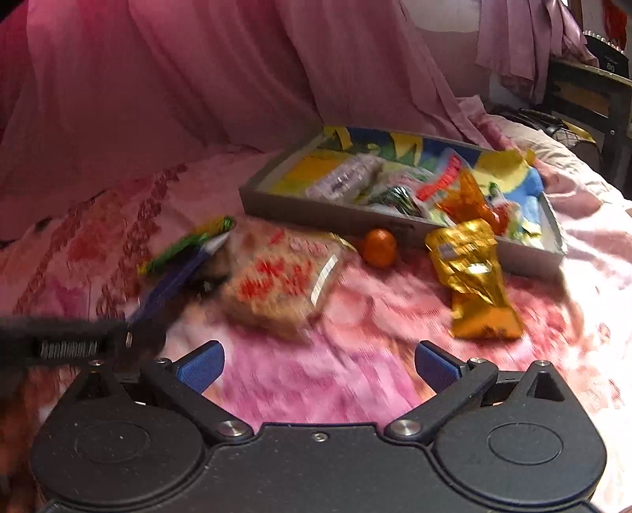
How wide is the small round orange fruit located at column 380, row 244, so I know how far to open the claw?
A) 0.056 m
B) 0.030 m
B) 0.030 m
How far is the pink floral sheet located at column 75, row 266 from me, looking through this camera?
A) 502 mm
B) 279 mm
B) 279 mm
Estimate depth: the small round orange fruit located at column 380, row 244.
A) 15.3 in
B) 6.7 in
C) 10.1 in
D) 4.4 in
C) 10.1 in
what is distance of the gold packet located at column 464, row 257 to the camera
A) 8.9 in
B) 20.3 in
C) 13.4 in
A) 8.9 in
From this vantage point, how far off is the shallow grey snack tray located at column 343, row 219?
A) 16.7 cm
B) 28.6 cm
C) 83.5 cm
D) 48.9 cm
B) 28.6 cm
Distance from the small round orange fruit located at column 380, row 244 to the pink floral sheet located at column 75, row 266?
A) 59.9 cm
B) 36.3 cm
B) 36.3 cm
